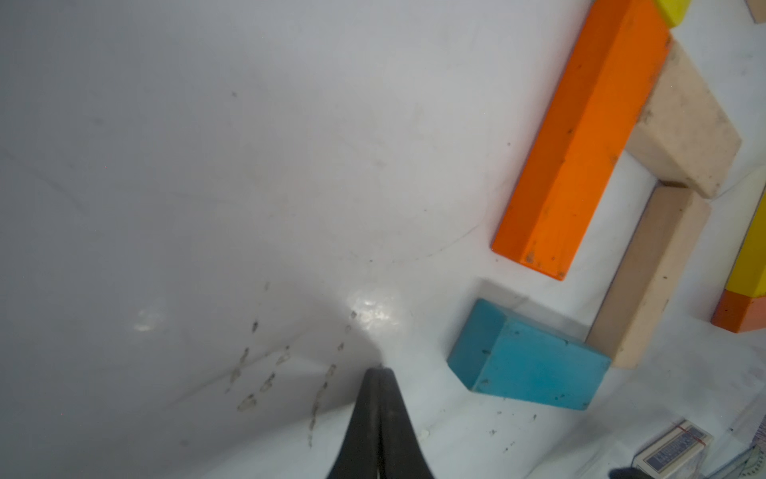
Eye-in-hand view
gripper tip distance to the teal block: 6.3cm.
